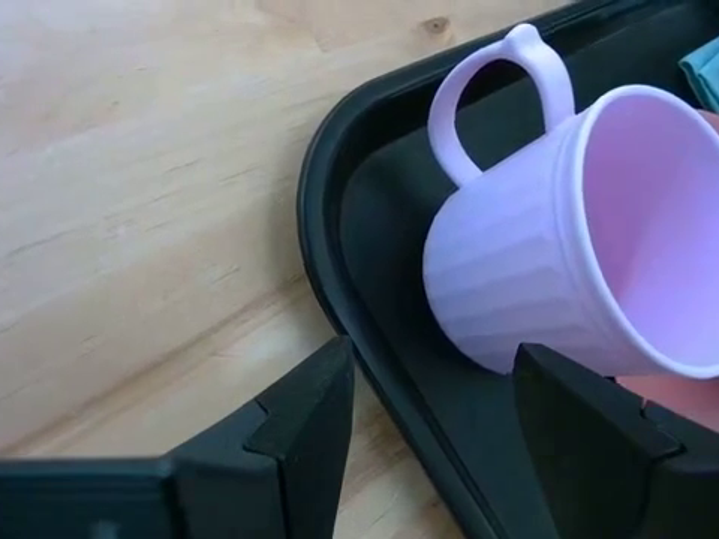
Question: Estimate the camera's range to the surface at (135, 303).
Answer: 6.1 in

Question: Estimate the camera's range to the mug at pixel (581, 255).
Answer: 4.6 in

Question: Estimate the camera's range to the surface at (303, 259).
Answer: 6.6 in

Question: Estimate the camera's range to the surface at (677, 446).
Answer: 2.3 in

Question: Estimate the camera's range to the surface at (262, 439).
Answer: 2.5 in

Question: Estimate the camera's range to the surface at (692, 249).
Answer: 6.4 in

